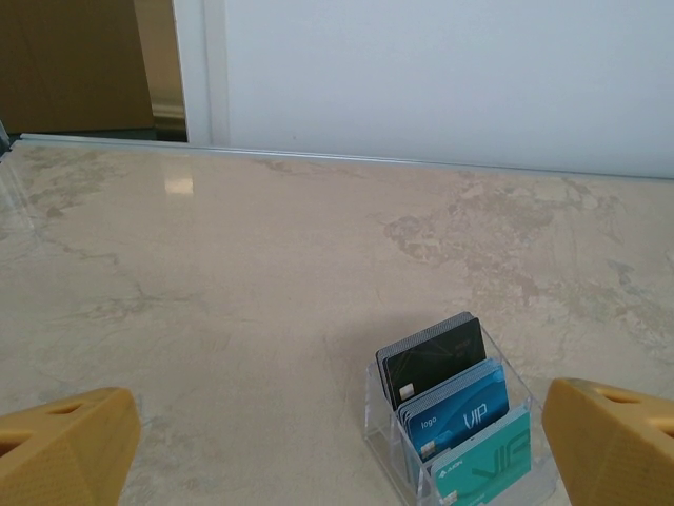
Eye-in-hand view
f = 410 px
**Question:** Ignoring the half of the frame that the blue credit card at 471,400 is missing from, which half remains to look at, right or left?
**Answer:** right

**Question:** Which way, left or right, should you tell someone standing behind the camera and facing the same way to turn so the blue credit card at 471,400 is straight ahead?
**Answer:** right

